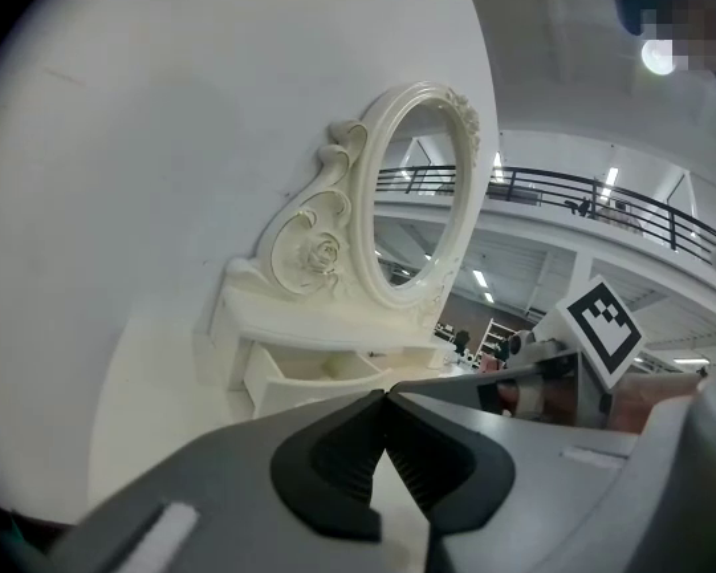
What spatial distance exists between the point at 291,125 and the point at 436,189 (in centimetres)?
412.9

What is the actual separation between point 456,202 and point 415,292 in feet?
1.35

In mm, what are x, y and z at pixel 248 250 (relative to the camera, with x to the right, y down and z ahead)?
(-170, -57, 295)

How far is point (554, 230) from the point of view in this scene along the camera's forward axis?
1.88 metres

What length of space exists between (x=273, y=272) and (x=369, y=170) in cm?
24.0

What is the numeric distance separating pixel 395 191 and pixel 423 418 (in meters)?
4.43

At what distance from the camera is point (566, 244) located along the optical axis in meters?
1.76

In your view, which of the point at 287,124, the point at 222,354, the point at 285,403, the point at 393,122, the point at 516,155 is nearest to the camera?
the point at 285,403

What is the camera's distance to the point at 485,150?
764 millimetres

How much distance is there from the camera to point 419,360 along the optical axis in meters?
0.60

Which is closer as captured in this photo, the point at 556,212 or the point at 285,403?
the point at 285,403

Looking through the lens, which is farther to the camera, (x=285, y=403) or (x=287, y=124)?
(x=287, y=124)

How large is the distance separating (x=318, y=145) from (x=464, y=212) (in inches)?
23.41

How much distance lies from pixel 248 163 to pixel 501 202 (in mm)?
3333

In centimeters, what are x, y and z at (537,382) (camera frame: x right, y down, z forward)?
(11.9, 6.4, 9.4)

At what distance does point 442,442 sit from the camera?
58 millimetres

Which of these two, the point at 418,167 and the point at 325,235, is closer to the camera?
the point at 325,235

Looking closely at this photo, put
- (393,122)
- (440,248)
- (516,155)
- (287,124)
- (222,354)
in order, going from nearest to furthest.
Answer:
(222,354), (287,124), (393,122), (440,248), (516,155)

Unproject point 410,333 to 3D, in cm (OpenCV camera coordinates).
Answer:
(18.1, 16.4, 66.6)

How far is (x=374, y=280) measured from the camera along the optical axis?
43.5 centimetres

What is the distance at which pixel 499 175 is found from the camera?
273.9 centimetres

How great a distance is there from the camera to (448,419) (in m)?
0.07

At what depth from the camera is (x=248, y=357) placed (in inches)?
7.43
